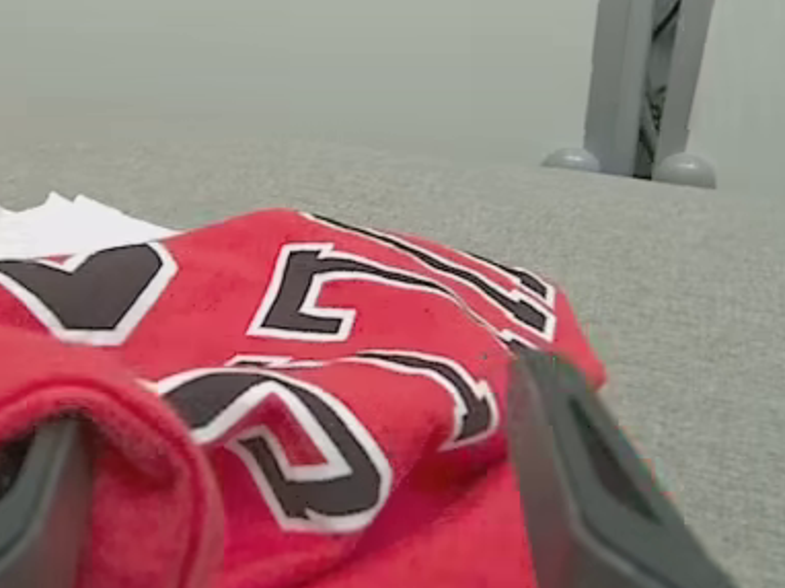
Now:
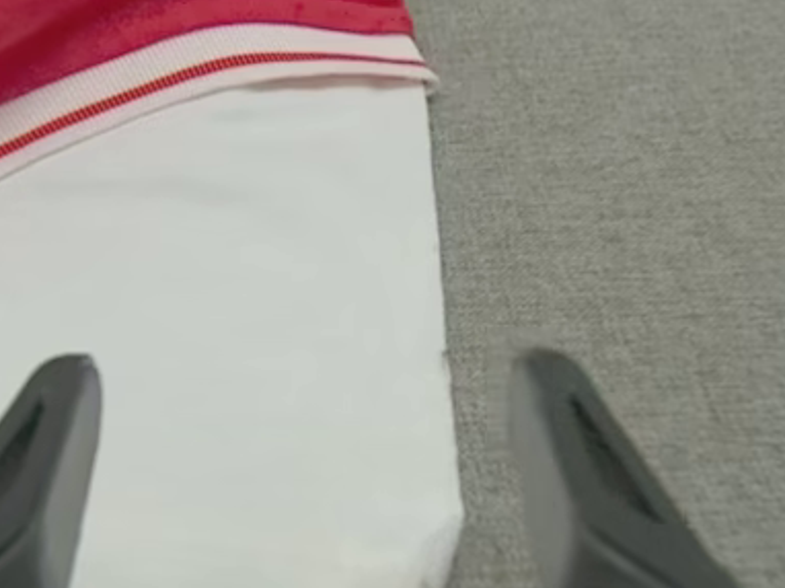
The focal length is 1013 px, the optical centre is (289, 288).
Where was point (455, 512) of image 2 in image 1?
out of view
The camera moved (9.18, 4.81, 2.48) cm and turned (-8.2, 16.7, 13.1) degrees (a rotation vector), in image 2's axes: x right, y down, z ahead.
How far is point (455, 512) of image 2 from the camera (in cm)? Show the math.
In image 1: out of view, so can't triangulate
Depth ≈ 14.0 cm
